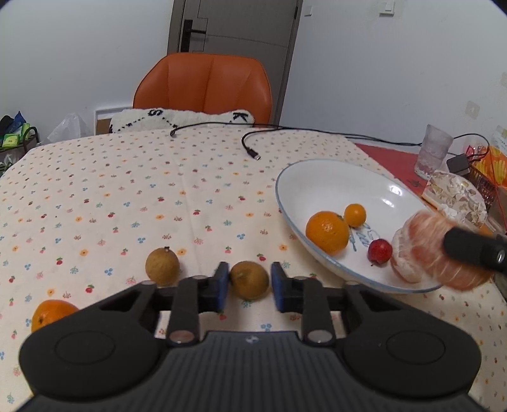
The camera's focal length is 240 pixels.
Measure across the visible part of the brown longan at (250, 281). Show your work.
True size ≈ 2.9 cm
Edges: (245, 260), (255, 300)
Apparent size = √((255 - 245)² + (300 - 260)²) = 41 px
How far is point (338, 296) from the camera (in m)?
0.094
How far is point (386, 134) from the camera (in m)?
0.882
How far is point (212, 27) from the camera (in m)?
1.153
